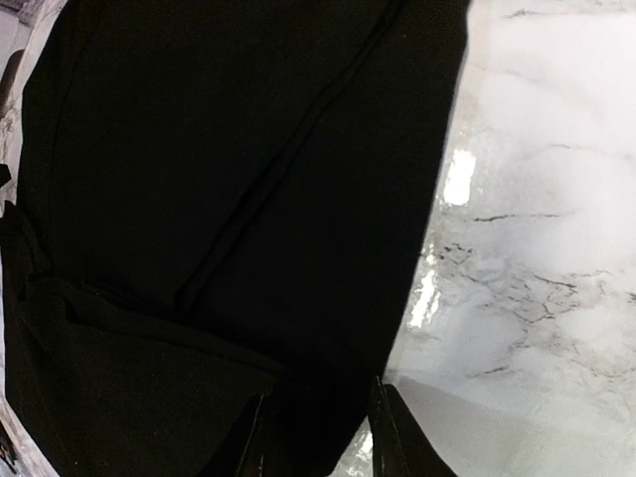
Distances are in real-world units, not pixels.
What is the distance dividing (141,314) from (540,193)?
15.3 cm

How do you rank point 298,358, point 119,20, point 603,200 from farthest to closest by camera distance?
point 119,20 → point 298,358 → point 603,200

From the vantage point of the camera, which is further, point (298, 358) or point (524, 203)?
point (298, 358)

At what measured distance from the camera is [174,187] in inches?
5.12

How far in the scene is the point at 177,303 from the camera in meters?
0.129

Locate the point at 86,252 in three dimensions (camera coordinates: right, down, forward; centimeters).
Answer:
(-11.9, 0.9, 15.6)

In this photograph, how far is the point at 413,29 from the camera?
0.095 metres

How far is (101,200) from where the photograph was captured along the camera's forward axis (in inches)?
5.99

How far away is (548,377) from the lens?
0.256 feet

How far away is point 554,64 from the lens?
0.252 feet

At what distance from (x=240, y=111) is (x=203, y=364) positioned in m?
0.095

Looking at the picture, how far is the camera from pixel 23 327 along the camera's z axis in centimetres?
17.9

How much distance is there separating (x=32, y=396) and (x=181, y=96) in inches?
9.62

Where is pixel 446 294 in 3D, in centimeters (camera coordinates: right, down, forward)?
(3.9, 1.7, 9.3)

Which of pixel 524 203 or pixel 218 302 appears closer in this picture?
pixel 524 203

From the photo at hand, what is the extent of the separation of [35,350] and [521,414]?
0.272m

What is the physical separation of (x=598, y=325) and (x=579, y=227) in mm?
30

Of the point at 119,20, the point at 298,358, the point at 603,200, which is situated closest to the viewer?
the point at 603,200

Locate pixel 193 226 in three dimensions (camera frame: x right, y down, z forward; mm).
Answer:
(-44, -4, 125)

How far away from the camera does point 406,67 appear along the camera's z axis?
97 mm

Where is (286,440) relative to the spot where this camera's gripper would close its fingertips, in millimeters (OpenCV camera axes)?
(-9, 20, 12)

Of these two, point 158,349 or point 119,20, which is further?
point 119,20

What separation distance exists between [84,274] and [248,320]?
107mm

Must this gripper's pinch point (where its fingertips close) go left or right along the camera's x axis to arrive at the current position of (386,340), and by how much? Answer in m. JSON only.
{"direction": "right", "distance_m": 0.022}

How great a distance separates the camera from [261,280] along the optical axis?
0.374 feet

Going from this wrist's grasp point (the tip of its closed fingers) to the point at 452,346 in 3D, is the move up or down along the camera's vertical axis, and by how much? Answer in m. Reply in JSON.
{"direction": "up", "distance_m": 0.019}

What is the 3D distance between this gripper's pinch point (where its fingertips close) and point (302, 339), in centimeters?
2.3
